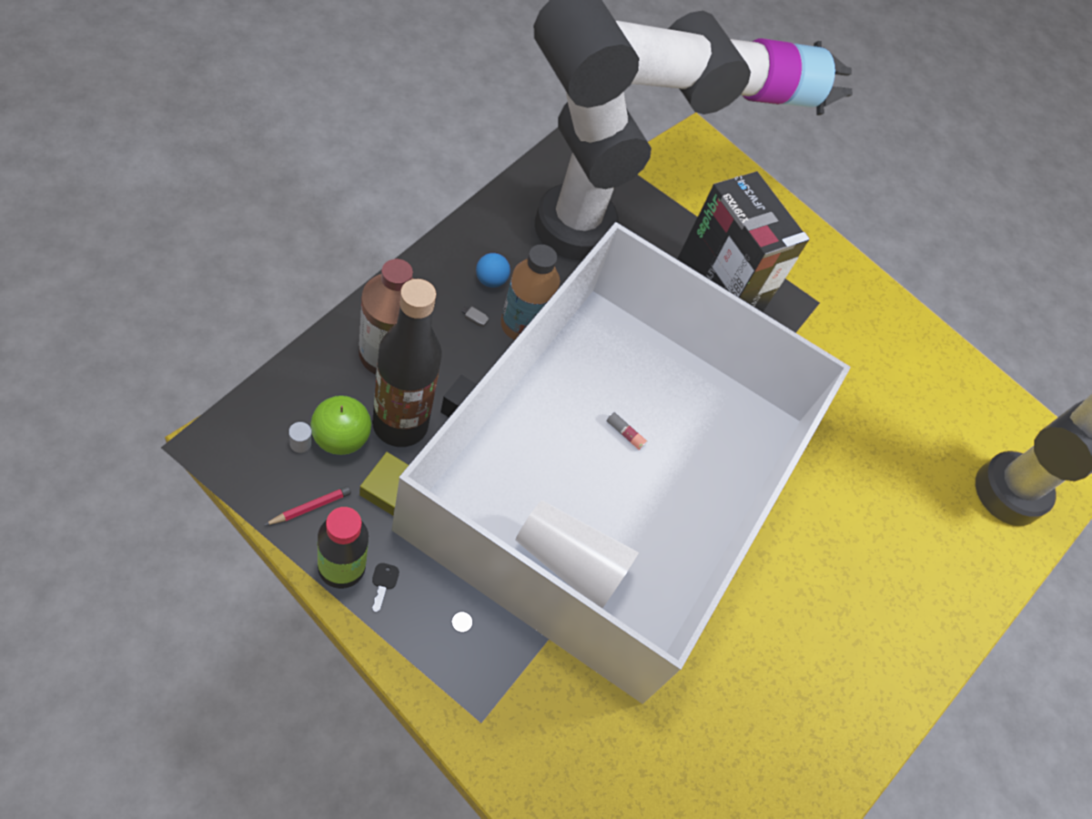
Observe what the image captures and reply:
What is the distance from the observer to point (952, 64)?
3150 millimetres

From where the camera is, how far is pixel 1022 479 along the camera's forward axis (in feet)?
3.638

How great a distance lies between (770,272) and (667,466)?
0.247 meters

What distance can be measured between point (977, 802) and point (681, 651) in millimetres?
1396

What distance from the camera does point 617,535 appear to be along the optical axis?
103.9 cm

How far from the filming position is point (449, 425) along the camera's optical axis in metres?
0.933

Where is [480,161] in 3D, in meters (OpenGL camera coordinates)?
(-0.169, 0.637, -2.545)

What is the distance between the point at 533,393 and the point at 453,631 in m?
0.288

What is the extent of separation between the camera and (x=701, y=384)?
1.159 m

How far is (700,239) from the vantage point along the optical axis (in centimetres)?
116.0

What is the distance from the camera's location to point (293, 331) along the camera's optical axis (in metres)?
2.181

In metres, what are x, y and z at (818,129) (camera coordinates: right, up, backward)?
(0.787, 0.808, -2.864)

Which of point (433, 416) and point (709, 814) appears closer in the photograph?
point (709, 814)

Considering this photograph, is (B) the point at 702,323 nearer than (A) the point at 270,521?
No

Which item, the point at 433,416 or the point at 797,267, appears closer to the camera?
the point at 433,416

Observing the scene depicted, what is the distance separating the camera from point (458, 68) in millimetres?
2703

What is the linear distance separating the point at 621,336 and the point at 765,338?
172 millimetres
